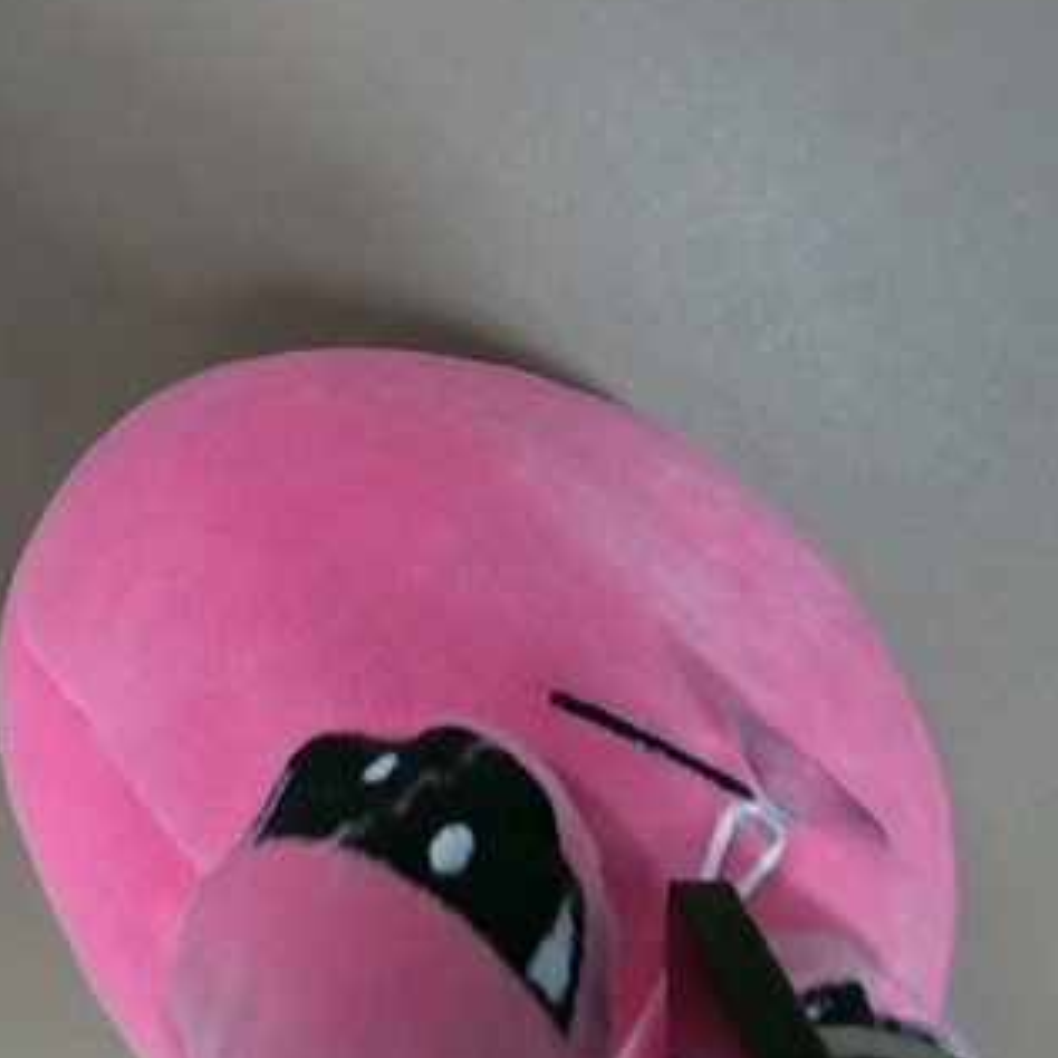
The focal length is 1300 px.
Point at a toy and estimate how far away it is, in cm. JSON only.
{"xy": [406, 664], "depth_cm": 18.6}
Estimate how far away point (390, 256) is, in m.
0.293
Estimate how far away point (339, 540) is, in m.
0.203
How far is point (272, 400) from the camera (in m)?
0.234
